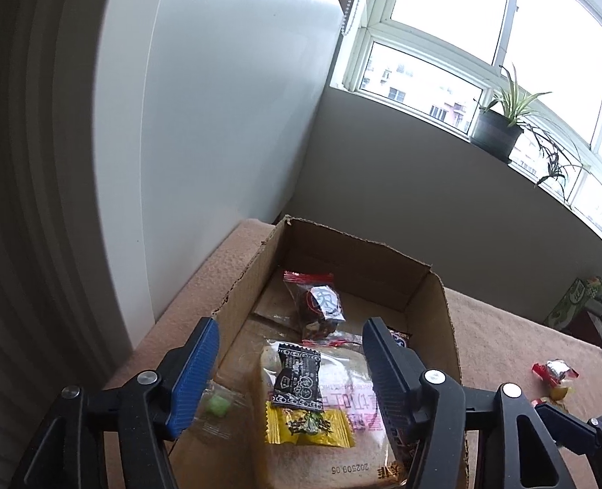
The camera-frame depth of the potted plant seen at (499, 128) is 0.564 m.
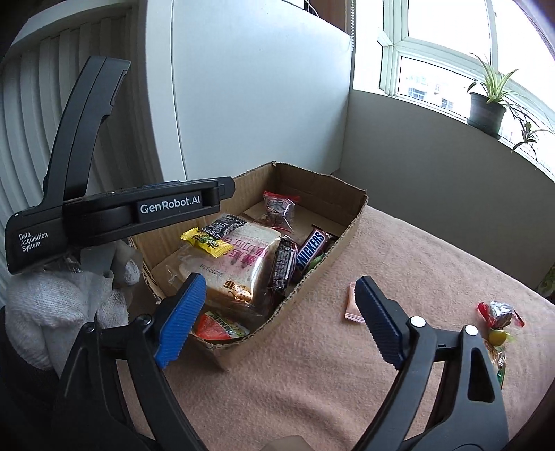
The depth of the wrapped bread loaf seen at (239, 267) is 0.183 m.
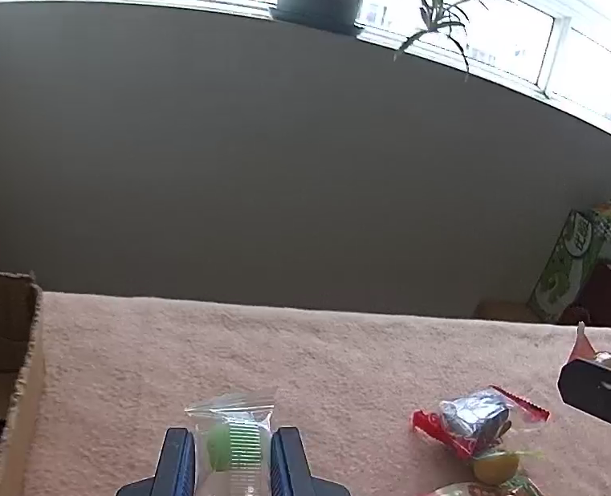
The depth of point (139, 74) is 0.631 m.
